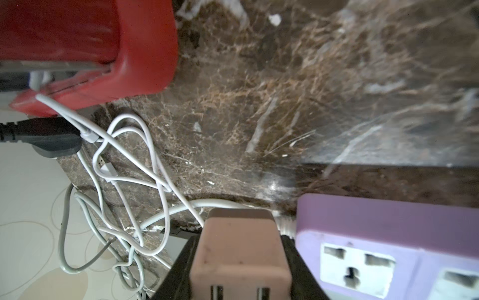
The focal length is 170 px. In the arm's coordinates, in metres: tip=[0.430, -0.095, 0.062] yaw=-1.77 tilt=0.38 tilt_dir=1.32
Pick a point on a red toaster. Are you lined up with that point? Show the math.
Red toaster: pixel (104, 38)
Spot straight below the gripper: (259, 190)
Error right in the image ≈ -0.062 m
Error up in the image ≈ 0.097 m
Image right, in the arm's axes = (cos(yaw), sin(yaw)) = (cos(-1.77), sin(-1.77)) = (-0.198, -0.980)
Image up, in the arm's axes = (-sin(yaw), cos(yaw)) = (0.980, -0.198)
Move = error right × image right + error up × image up = -0.062 × (-0.198, -0.980) + 0.097 × (0.980, -0.198) = (0.107, 0.042) m
Goal = tip + move = (0.430, -0.095) + (0.107, 0.042) = (0.537, -0.053) m
Distance to move = √(0.107² + 0.042²) = 0.115 m
Lined up (within 0.02 m)? 0.115 ≥ 0.02, so no
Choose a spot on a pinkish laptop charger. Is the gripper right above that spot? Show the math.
Pinkish laptop charger: pixel (240, 254)
Spot straight below the gripper: (259, 190)
Error right in the image ≈ 0.007 m, ignoring height (the point only appears left of the landing spot because of the viewpoint)
Error up in the image ≈ 0.019 m, ignoring height (the point only appears below the landing spot because of the viewpoint)
Image right, in the arm's axes = (cos(yaw), sin(yaw)) = (cos(-1.77), sin(-1.77)) = (-0.198, -0.980)
Image up, in the arm's axes = (-sin(yaw), cos(yaw)) = (0.980, -0.198)
Move = error right × image right + error up × image up = 0.007 × (-0.198, -0.980) + 0.019 × (0.980, -0.198) = (0.017, -0.011) m
Goal = tip + move = (0.430, -0.095) + (0.017, -0.011) = (0.447, -0.106) m
Distance to move = √(0.017² + (-0.011)²) = 0.02025 m
Lined up (within 0.02 m)? 0.02025 ≥ 0.02, so no
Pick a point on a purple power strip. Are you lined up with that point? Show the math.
Purple power strip: pixel (388, 220)
Spot straight below the gripper: (259, 190)
Error right in the image ≈ 0.073 m
Error up in the image ≈ 0.018 m, ignoring height (the point only appears below the landing spot because of the viewpoint)
Image right, in the arm's axes = (cos(yaw), sin(yaw)) = (cos(-1.77), sin(-1.77)) = (-0.198, -0.980)
Image up, in the arm's axes = (-sin(yaw), cos(yaw)) = (0.980, -0.198)
Move = error right × image right + error up × image up = 0.073 × (-0.198, -0.980) + 0.018 × (0.980, -0.198) = (0.003, -0.075) m
Goal = tip + move = (0.430, -0.095) + (0.003, -0.075) = (0.433, -0.170) m
Distance to move = √(0.003² + (-0.075)²) = 0.075 m
Lined up (within 0.02 m)? 0.075 ≥ 0.02, so no
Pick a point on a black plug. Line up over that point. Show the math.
Black plug: pixel (52, 138)
Spot straight below the gripper: (259, 190)
Error right in the image ≈ -0.192 m
Error up in the image ≈ 0.030 m
Image right, in the arm's axes = (cos(yaw), sin(yaw)) = (cos(-1.77), sin(-1.77)) = (-0.198, -0.980)
Image up, in the arm's axes = (-sin(yaw), cos(yaw)) = (0.980, -0.198)
Move = error right × image right + error up × image up = -0.192 × (-0.198, -0.980) + 0.030 × (0.980, -0.198) = (0.067, 0.182) m
Goal = tip + move = (0.430, -0.095) + (0.067, 0.182) = (0.497, 0.087) m
Distance to move = √(0.067² + 0.182²) = 0.194 m
Lined up already (within 0.02 m)? 0.194 ≥ 0.02, so no
